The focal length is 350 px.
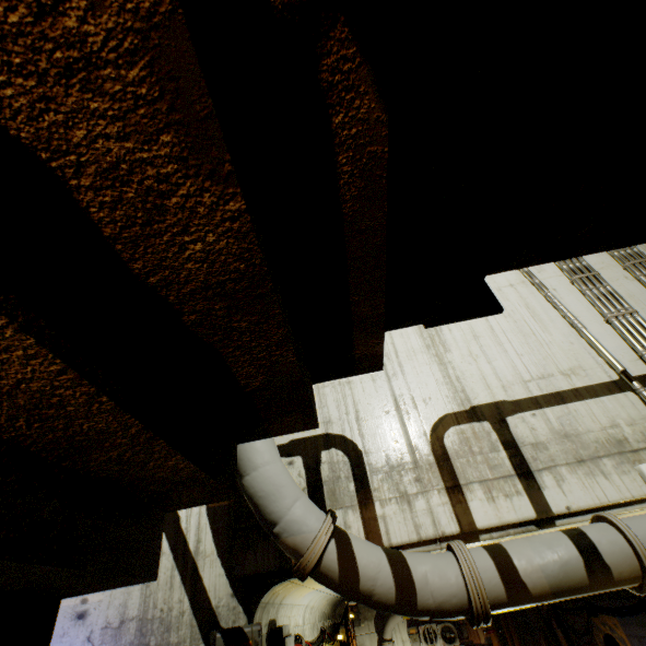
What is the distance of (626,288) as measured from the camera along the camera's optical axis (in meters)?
5.63

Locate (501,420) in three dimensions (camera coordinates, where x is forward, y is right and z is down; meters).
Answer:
(4.55, 2.30, 1.26)

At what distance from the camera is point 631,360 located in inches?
191

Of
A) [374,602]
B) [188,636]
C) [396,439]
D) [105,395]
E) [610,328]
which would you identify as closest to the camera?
[105,395]

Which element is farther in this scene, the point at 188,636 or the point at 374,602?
the point at 188,636

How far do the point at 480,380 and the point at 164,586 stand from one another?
4.47m

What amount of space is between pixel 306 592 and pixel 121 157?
6.65 metres

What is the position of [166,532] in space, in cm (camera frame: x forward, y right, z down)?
(380, -171, 230)

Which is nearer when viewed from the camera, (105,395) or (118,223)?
(118,223)

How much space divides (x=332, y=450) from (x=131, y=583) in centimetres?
344

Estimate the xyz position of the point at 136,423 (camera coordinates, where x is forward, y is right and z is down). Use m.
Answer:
(0.89, -0.48, 0.26)

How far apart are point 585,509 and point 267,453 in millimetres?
3577

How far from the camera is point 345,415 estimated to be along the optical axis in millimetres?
4850

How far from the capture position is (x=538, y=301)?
5.68 metres

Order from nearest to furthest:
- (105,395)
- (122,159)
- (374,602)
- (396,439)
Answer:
(122,159) → (105,395) → (374,602) → (396,439)

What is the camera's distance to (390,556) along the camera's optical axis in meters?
3.29

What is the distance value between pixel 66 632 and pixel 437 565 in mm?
3333

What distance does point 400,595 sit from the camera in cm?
309

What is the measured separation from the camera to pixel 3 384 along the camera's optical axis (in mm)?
696

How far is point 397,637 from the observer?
656 inches

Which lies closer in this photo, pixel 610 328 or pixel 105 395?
pixel 105 395

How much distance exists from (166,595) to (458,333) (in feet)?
16.1

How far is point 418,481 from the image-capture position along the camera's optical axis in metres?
4.21
